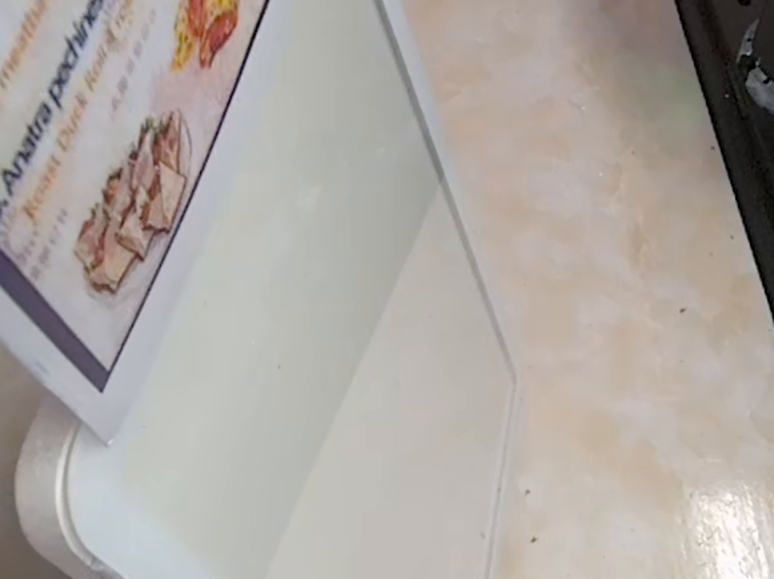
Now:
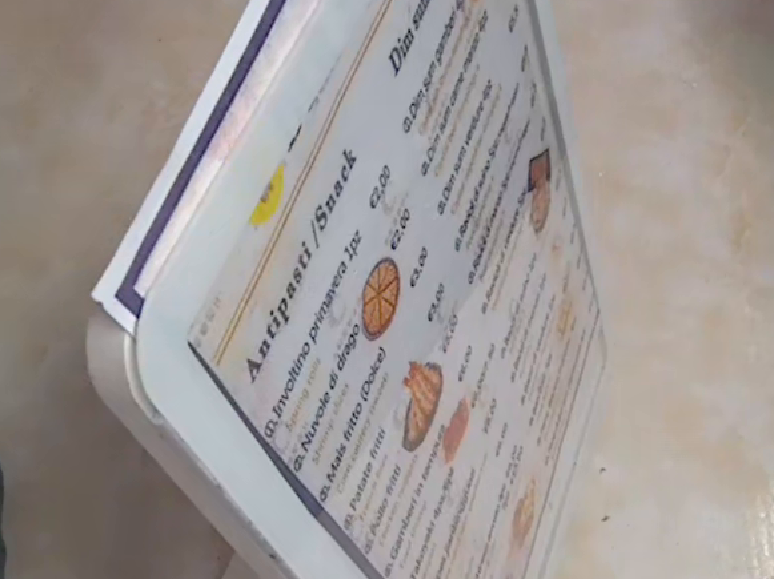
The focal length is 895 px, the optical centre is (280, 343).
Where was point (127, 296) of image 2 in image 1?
moved
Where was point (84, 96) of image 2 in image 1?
out of view
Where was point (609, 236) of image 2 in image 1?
[515, 261]
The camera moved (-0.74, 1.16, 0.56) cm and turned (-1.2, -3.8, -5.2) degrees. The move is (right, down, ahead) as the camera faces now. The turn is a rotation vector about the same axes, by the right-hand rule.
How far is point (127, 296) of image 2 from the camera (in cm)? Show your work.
Match in image 1: it moved, so can't triangulate
Depth ~ 13.3 cm
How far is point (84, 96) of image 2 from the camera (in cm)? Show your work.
Match in image 1: out of view, so can't triangulate
Depth ~ 48.3 cm
